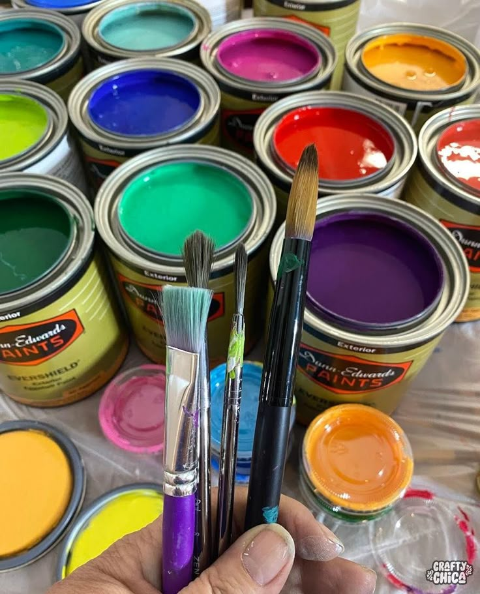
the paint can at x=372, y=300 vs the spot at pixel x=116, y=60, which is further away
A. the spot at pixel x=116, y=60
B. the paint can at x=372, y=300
A.
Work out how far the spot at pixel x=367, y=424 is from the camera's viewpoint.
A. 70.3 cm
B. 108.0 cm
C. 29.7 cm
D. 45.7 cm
D.
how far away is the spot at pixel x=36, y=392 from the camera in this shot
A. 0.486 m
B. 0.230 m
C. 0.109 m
A.
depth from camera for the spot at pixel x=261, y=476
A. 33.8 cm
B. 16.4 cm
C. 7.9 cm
A.
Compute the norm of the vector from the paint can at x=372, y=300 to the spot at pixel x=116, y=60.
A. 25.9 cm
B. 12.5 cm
A.
